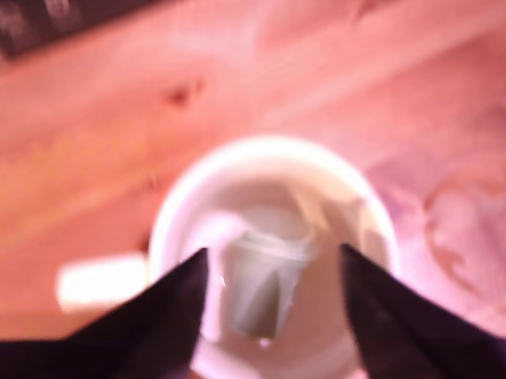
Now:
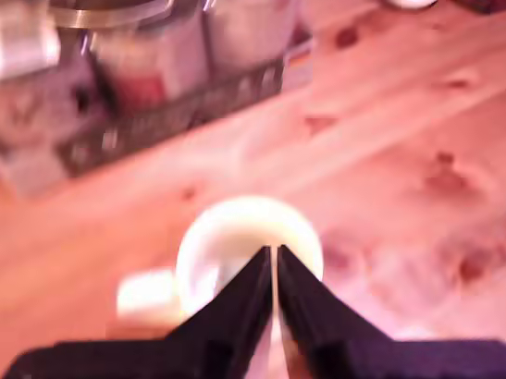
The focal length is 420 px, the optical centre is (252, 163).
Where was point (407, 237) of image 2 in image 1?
[487, 179]
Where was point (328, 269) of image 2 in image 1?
hidden
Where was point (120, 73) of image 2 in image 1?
out of view
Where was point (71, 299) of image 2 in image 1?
[12, 242]
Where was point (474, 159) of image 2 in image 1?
out of view
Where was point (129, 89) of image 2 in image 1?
out of view
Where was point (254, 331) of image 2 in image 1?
on the gripper
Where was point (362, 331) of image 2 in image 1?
on the gripper
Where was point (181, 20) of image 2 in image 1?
out of view
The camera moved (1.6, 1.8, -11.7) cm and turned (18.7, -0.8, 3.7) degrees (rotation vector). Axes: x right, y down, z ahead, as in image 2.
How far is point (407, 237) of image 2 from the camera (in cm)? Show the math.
In image 1: (487, 179)
Lens distortion: small
Corrected for the turn = (487, 179) rotated by (-18.7, 0.8, -3.7) degrees = (515, 307)
Disparity in x = 515 - 407 = 108 px
Pixels from centre = 515 - 252 = 263 px
Depth = (focal length * move right - pixels from centre * move ahead) / disparity = (420 * 1.6 - 263 * (-11.7)) / 108 = (672 - (-3077.1)) / 108 = 3749.1 / 108 = 34.7 cm
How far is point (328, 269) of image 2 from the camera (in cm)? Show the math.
In image 1: hidden, so can't triangulate
Depth: about 32.9 cm
